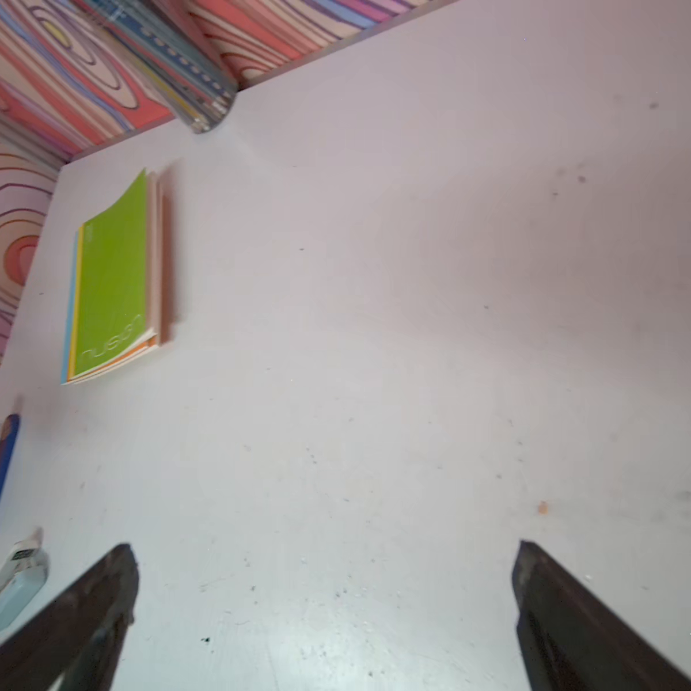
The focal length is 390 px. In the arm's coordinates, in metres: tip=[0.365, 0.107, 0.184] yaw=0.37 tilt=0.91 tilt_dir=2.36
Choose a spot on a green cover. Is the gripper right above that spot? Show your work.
Green cover: pixel (113, 320)
Going straight down, the gripper lands at: (464, 522)
Gap right in the image ~ -0.364 m
Gap up in the image ~ 0.188 m
Image right, in the arm's axes = (cos(yaw), sin(yaw)) = (cos(0.37), sin(0.37)) = (0.932, 0.362)
Image up, in the arm's axes = (-sin(yaw), cos(yaw)) = (-0.362, 0.932)
Move = gap right * image right + gap up * image up = -0.364 * (0.932, 0.362) + 0.188 * (-0.362, 0.932) = (-0.407, 0.043) m
Target = tip + move = (0.365, 0.107) + (-0.407, 0.043) = (-0.042, 0.150) m
Distance to move = sqrt((-0.407)**2 + 0.043**2) = 0.409 m
Lined up (within 0.02 m)? 0.409 >= 0.02, so no
